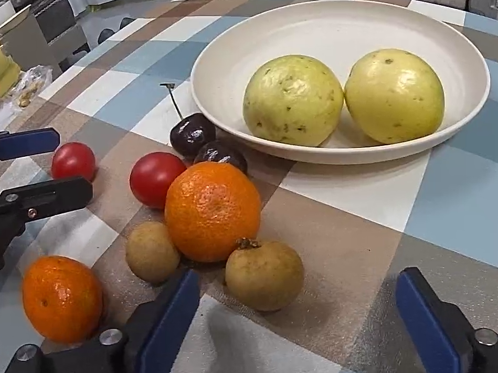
Question: Is the cream plate nearer the camera than the smaller orange, or is it the reverse? Answer in a sentence.
Answer: Comparing how far the cream plate and the smaller orange are from the camera, the nearer is the smaller orange.

Question: Tell me how wide the small brown fruit is. A rough figure will do. Answer in a sentence.
Answer: The physical width of the small brown fruit comes out to 34 mm.

Question: Guess how far the small brown fruit is from the lens. A rough figure will do. Answer in a sentence.
Answer: Relative to the camera, the small brown fruit sits at a depth of 126 mm.

